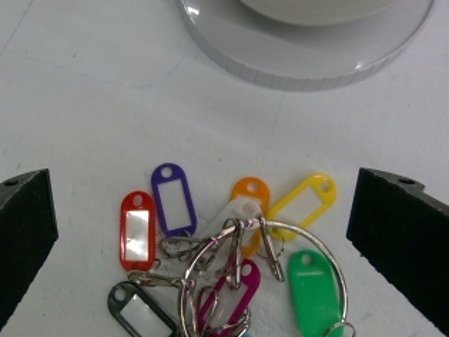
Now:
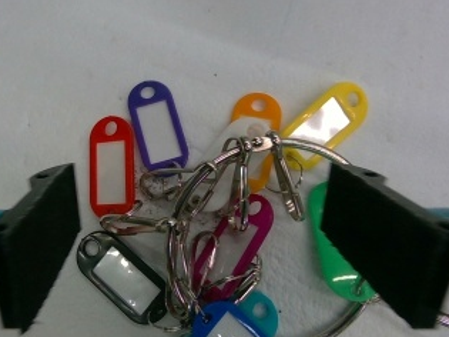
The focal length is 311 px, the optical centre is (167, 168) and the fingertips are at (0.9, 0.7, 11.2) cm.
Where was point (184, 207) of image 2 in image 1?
[193, 269]
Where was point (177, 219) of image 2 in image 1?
[187, 279]
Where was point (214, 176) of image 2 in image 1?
[216, 247]
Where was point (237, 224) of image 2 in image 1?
[232, 283]
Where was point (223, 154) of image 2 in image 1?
[223, 231]
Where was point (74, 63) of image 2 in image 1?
[110, 145]
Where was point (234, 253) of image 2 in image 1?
[230, 304]
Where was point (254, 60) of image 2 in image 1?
[250, 150]
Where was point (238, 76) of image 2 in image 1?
[238, 162]
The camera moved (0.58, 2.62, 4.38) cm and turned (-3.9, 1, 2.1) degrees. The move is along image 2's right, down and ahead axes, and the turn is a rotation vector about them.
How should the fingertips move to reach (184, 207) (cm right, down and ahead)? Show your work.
In image 1: (193, 269)
Lens distortion: small
Corrected for the turn = (193, 269) rotated by (3.9, -1, -2.1) degrees = (190, 245)
Shift in y = 245 - 207 = 38 px
Pixels from centre = 245 - 168 = 77 px
Depth = (focal length · move down - pixels from centre · move ahead) / shift = (311 · 2.62 - 77 · 4.38) / 38 = (814.82 - 337.26) / 38 = 477.56 / 38 = 12.6 cm
Right of the camera = (x - centre x) · depth / focal length = (184 - 167) · 12.6 / 311 = 0.7 cm
Down from the camera = (y - centre y) · depth / focal length = (207 - 168) · 12.6 / 311 = 1.6 cm
Offset = (right, down, depth) - fingertips = (0.7, 1.6, 12.6) - (0.9, 0.7, 11.2) = (-0.2, 0.9, 1.4) cm
If I closed now, would that point be between the fingertips? maybe
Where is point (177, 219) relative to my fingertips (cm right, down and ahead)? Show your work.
In image 1: (187, 279)
Lens distortion: small
Corrected for the turn = (187, 279) rotated by (3.9, -1, -2.1) degrees = (185, 255)
Shift in y = 255 - 219 = 36 px
Pixels from centre = 255 - 168 = 87 px
Depth = (focal length · move down - pixels from centre · move ahead) / shift = (311 · 2.62 - 87 · 4.38) / 36 = (814.82 - 381.06) / 36 = 433.76 / 36 = 12.0 cm
Right of the camera = (x - centre x) · depth / focal length = (177 - 167) · 12.0 / 311 = 0.4 cm
Down from the camera = (y - centre y) · depth / focal length = (219 - 168) · 12.0 / 311 = 2.0 cm
Offset = (right, down, depth) - fingertips = (0.4, 2.0, 12.0) - (0.9, 0.7, 11.2) = (-0.5, 1.3, 0.8) cm
If I closed now, would that point be between the fingertips? maybe
